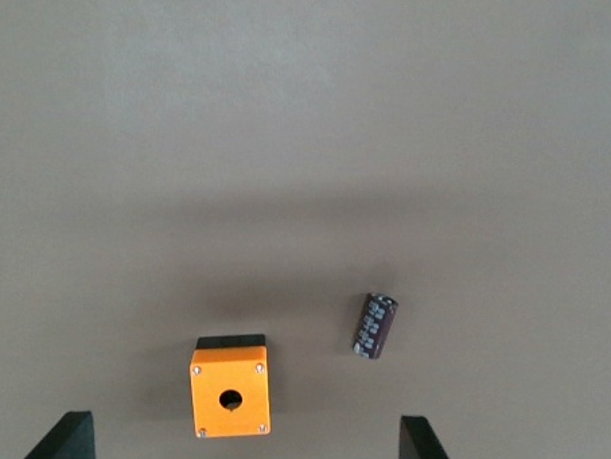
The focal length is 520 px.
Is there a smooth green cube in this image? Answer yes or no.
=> No.
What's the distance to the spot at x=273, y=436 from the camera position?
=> Approximately 22.4 inches.
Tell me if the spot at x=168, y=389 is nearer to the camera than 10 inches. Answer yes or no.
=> No.
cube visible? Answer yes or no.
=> Yes.
